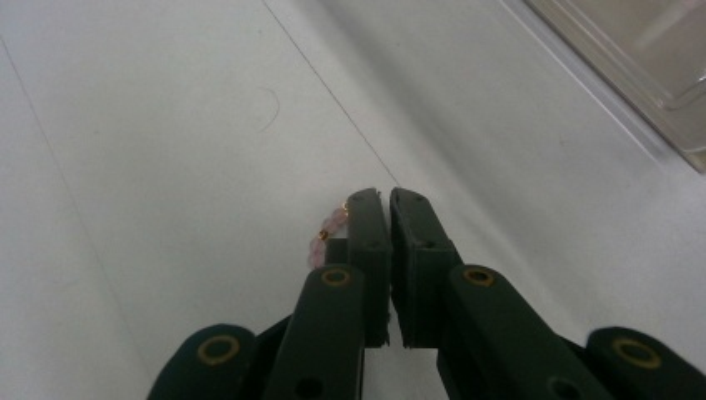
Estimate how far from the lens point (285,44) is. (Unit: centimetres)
13.3 cm

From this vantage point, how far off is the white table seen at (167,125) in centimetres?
12.5 cm

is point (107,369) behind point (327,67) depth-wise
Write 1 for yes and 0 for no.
0

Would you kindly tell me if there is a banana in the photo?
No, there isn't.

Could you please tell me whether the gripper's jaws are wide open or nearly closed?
The gripper's jaws are nearly closed.

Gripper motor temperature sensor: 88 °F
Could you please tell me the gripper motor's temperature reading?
The gripper motor's temperature reading is 88 °F.

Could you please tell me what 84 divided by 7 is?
It is 12.

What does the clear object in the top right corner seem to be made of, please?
Clear plastic

